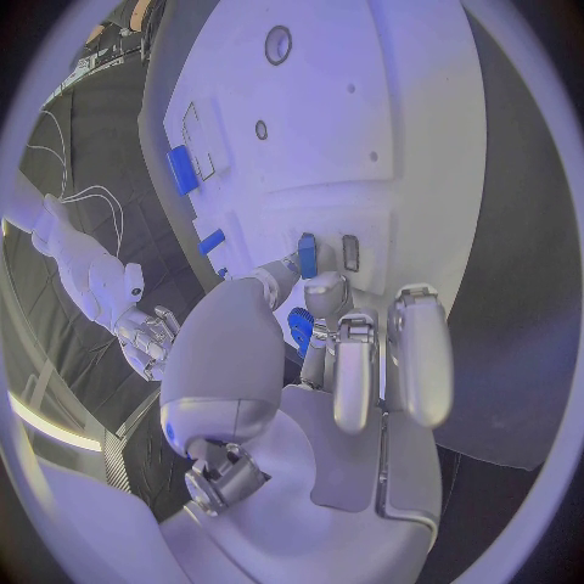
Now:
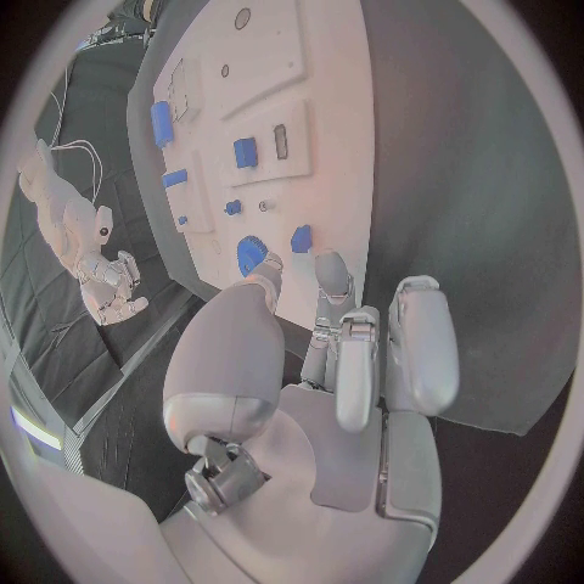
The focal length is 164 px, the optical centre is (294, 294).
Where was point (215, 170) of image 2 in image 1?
[260, 240]
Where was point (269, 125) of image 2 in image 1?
[336, 226]
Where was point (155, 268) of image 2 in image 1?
[188, 278]
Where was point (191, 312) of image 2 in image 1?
hidden
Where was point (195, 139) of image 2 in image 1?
[227, 196]
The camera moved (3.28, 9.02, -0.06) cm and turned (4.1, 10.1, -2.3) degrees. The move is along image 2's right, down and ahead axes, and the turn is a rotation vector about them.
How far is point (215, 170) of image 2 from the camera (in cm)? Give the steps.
Same point in image 1: (260, 240)
Lens distortion: too large to triangulate
Depth ≈ 17.9 cm
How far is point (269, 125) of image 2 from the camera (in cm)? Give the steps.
Same point in image 1: (336, 226)
Lens distortion: too large to triangulate
Depth ≈ 11.6 cm
